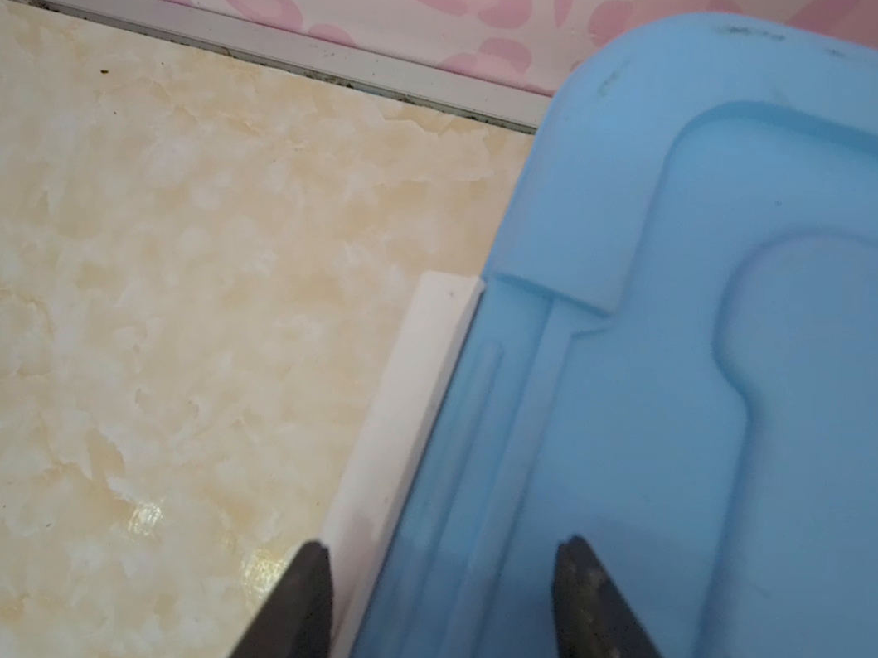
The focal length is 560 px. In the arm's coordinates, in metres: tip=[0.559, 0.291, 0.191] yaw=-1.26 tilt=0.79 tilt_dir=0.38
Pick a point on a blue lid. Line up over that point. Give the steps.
Blue lid: pixel (851, 360)
Spot straight below the gripper: (433, 574)
Error right in the image ≈ 0.077 m
Error up in the image ≈ 0.033 m
Image right, in the arm's axes = (cos(yaw), sin(yaw)) = (cos(-1.26), sin(-1.26)) = (0.306, -0.952)
Image up, in the arm's axes = (-sin(yaw), cos(yaw)) = (0.952, 0.306)
Move = error right · image right + error up · image up = 0.077 · (0.306, -0.952) + 0.033 · (0.952, 0.306) = (0.055, -0.063) m
Target = tip + move = (0.559, 0.291) + (0.055, -0.063) = (0.614, 0.228) m
Distance to move = √(0.055² + (-0.063)²) = 0.084 m
Lined up before the move (within 0.02 m)? 0.084 ≥ 0.02, so no
